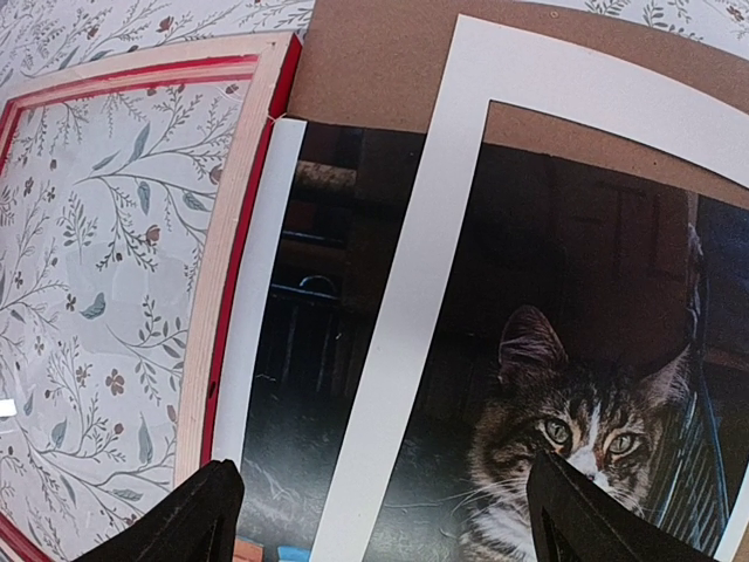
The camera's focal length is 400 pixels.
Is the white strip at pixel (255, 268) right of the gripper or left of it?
Left
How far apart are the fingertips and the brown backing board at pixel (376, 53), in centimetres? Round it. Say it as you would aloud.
Twenty centimetres
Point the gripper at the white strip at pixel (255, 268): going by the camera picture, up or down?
Up
